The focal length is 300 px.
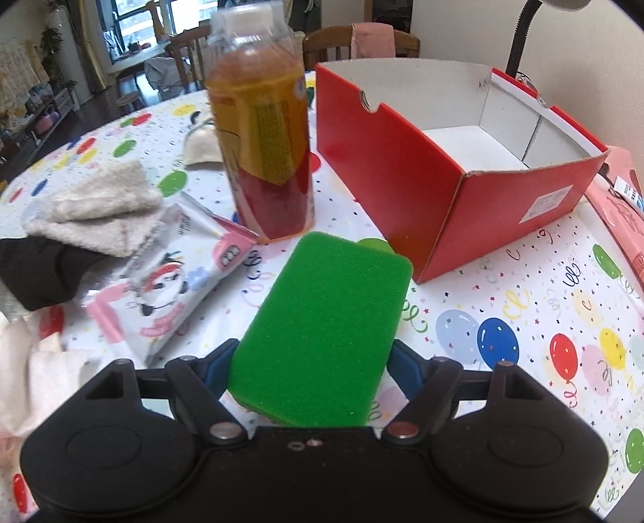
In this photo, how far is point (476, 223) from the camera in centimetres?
17.5

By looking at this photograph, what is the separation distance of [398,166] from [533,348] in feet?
0.57

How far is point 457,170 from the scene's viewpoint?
0.442 feet

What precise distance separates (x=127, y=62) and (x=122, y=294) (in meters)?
3.47

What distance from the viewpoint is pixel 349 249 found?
0.476ft

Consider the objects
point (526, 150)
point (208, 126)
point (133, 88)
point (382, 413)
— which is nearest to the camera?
point (382, 413)

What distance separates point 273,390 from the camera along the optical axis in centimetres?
11.1

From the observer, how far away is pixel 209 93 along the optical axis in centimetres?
14.1

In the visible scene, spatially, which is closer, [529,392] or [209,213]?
[529,392]

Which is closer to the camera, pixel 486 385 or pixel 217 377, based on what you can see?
pixel 486 385

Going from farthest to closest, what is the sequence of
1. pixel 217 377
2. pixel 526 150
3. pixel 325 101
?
pixel 526 150, pixel 325 101, pixel 217 377

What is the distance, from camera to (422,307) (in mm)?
211

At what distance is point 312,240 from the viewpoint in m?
0.15

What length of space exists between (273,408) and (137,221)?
9.24 inches

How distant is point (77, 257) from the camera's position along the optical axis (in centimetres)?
20.4

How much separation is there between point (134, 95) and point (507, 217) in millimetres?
3160

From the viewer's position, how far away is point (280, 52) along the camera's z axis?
131 mm

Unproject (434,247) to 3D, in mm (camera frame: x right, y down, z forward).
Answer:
(76, -17, 181)

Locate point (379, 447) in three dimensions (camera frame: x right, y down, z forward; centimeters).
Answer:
(1.3, 3.4, 5.1)

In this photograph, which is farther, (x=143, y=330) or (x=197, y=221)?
(x=197, y=221)

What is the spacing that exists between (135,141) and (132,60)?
3.15 meters

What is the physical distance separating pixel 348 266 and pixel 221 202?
184 millimetres

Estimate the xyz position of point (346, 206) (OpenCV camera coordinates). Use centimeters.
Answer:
(2.9, -6.1, 26.9)
